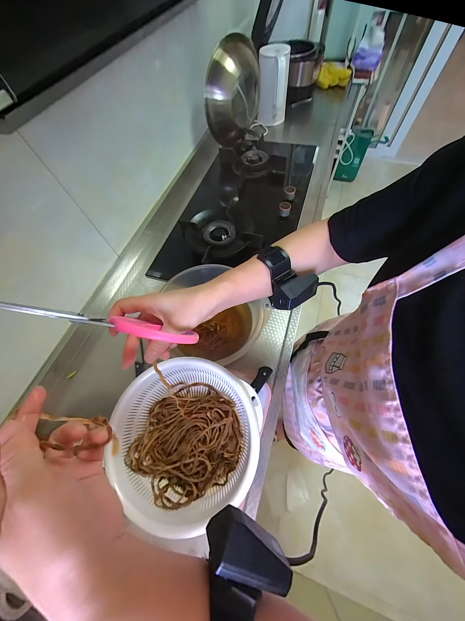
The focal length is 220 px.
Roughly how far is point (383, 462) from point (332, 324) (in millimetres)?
311

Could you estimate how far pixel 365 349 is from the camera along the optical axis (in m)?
0.23

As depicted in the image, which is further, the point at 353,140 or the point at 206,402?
the point at 353,140

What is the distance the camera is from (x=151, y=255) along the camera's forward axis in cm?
79.1

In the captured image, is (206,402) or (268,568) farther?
(206,402)

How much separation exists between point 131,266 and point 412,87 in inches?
87.87

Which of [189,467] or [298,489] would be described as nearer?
[189,467]

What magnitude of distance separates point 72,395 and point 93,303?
11.39 inches

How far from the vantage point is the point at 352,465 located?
0.29 metres

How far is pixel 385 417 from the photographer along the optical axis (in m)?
0.19

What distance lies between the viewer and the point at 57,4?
471 mm

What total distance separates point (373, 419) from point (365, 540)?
53.65 inches

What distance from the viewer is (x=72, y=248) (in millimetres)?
620

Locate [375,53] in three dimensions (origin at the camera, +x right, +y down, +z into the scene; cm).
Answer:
(72.3, -130.2, 110.4)

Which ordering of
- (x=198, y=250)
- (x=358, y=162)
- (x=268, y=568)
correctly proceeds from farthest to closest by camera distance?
(x=358, y=162) > (x=198, y=250) > (x=268, y=568)

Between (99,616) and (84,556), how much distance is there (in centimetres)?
2.9

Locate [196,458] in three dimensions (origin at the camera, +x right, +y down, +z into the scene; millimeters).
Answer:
(-71, 289, 426)

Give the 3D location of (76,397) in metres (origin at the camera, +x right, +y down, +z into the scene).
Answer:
(-0.481, 0.268, 0.670)

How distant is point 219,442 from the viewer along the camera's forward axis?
0.43m

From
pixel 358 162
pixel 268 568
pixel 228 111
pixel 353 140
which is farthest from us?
pixel 358 162

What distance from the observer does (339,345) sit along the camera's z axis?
0.34 m

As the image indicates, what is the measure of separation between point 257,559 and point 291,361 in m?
0.42

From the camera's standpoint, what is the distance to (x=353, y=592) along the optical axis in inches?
35.25
